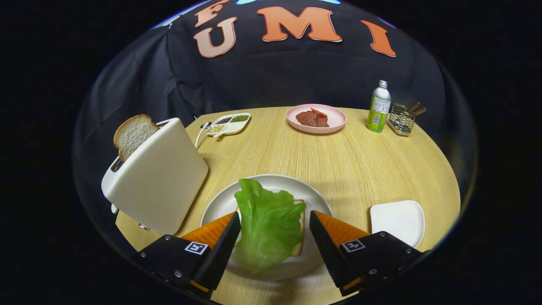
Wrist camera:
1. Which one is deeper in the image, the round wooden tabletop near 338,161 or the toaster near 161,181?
The round wooden tabletop.
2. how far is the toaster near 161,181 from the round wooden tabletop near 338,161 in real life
Roughly 34.6 cm.
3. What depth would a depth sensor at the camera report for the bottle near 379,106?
Roughly 29.0 cm.
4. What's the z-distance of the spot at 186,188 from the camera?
Roughly 21.5 cm.
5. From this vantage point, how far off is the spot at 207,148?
Roughly 39.2 cm.
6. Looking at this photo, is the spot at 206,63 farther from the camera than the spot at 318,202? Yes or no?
Yes.
